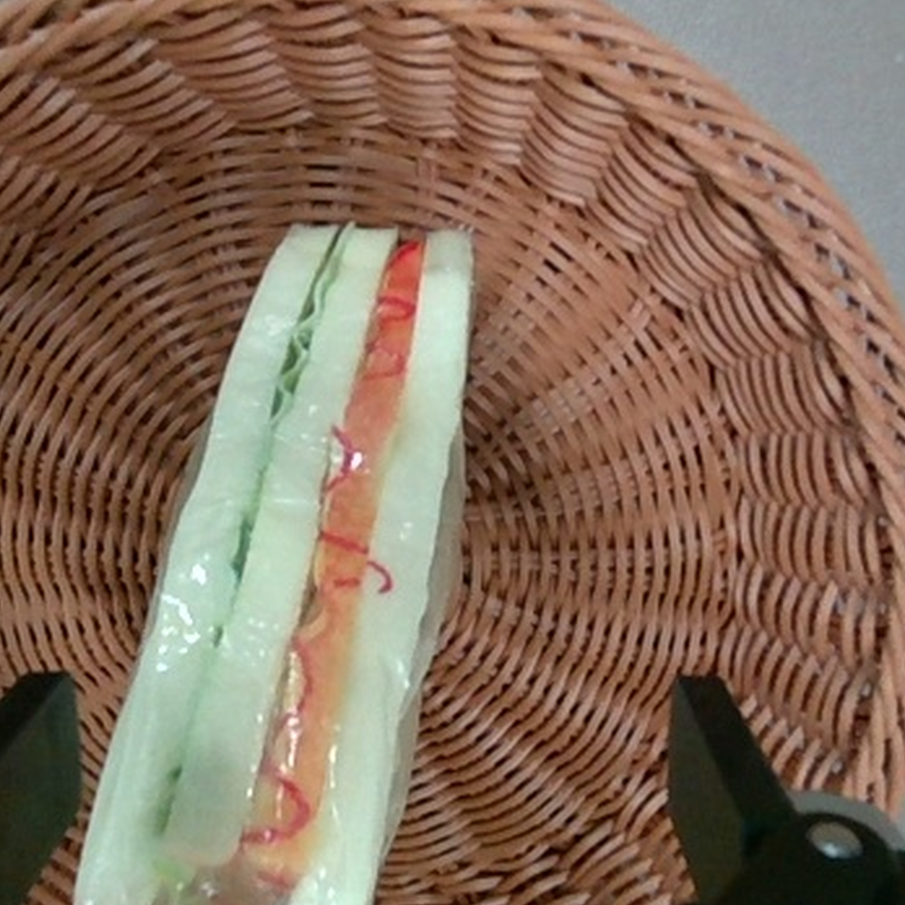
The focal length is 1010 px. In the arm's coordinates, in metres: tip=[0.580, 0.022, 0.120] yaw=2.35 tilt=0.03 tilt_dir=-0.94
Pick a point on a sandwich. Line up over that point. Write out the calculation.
Sandwich: at (310, 589)
Spot straight below the gripper: (393, 636)
Offset right in the picture ≈ -0.015 m
Offset up in the picture ≈ 0.008 m
Picture right, in the arm's axes = (cos(yaw), sin(yaw)) = (cos(2.35), sin(2.35)) = (-0.703, 0.711)
Picture up, in the arm's axes = (-sin(yaw), cos(yaw)) = (-0.711, -0.703)
Move = offset right × picture right + offset up × picture up = -0.015 × (-0.703, 0.711) + 0.008 × (-0.711, -0.703) = (0.005, -0.016) m
Target = tip + move = (0.580, 0.022) + (0.005, -0.016) = (0.585, 0.006) m
Distance to move = √(0.005² + (-0.016)²) = 0.017 m
Lined up before moving (within 0.02 m)? 0.017 < 0.02, so yes
